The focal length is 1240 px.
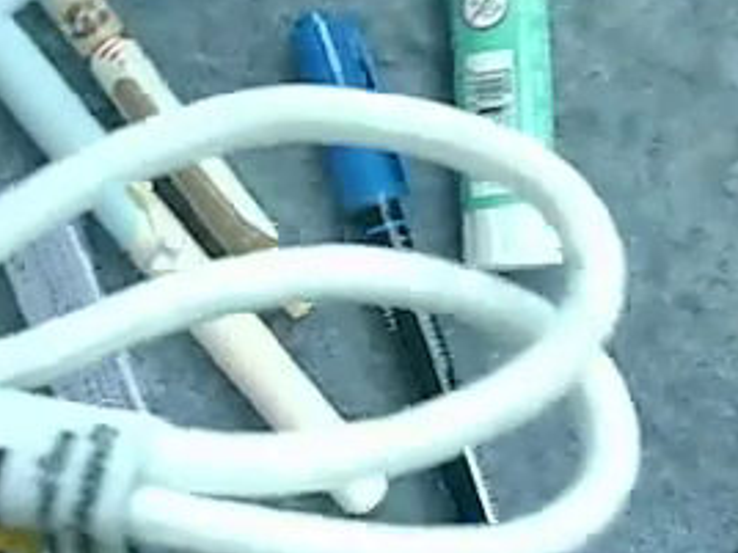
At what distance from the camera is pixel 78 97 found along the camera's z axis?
0.26 meters

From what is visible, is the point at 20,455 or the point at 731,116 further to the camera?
the point at 731,116

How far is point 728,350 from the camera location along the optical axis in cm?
25.6

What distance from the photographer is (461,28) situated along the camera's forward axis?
0.804 feet

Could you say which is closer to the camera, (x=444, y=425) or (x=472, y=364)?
(x=444, y=425)

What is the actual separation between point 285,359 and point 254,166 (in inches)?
1.63

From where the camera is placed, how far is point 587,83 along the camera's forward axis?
0.26m

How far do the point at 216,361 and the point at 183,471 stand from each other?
14.2 cm

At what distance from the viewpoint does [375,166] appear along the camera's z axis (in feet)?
0.82

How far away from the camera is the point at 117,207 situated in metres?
0.25

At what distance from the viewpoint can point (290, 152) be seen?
25.9cm

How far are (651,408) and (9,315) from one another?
13.5 cm

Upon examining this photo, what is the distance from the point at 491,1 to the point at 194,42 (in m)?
0.06

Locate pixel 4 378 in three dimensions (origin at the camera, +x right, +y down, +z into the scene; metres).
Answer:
(-0.037, 0.010, 0.125)

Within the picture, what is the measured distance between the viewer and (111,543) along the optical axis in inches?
4.52

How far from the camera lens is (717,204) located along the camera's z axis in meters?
0.26

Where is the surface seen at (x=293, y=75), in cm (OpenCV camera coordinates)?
(-1.6, -4.2, 26.0)

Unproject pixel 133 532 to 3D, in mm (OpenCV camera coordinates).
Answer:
(-22, 24, 114)

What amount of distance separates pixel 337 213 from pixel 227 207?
0.02 metres

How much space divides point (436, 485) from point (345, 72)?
8.7cm
